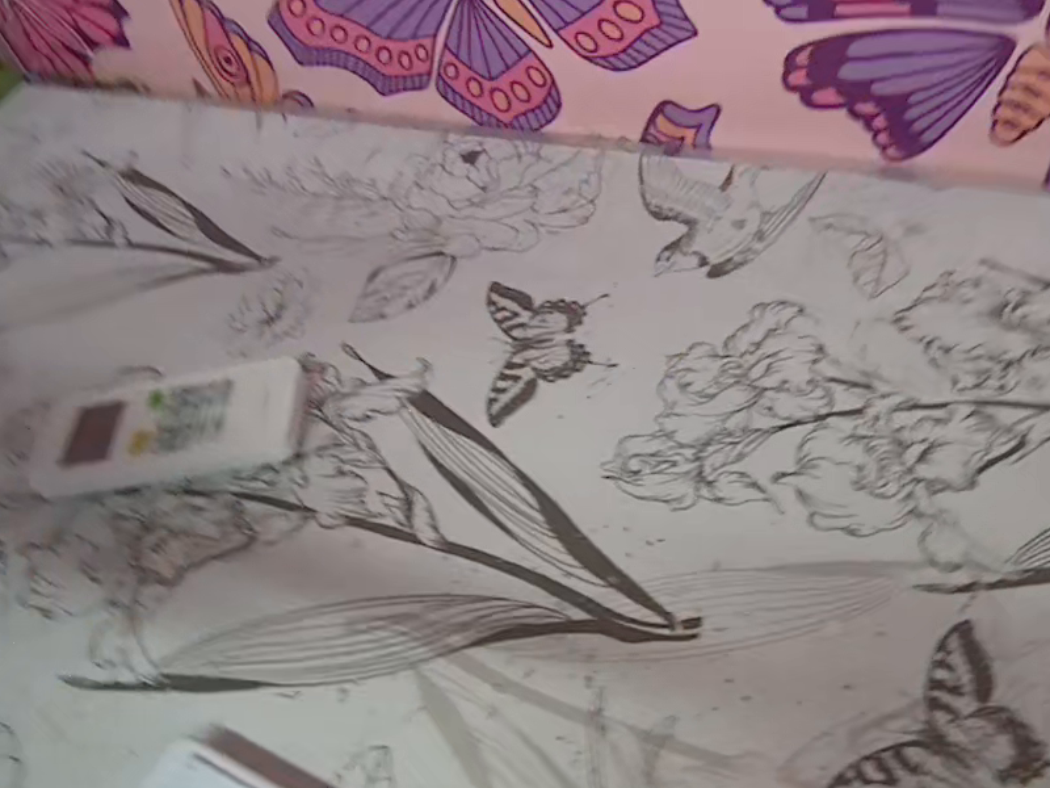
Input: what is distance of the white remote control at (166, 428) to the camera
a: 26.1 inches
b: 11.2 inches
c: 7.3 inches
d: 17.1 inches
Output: d
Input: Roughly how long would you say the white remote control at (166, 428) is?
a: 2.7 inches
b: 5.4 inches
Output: b
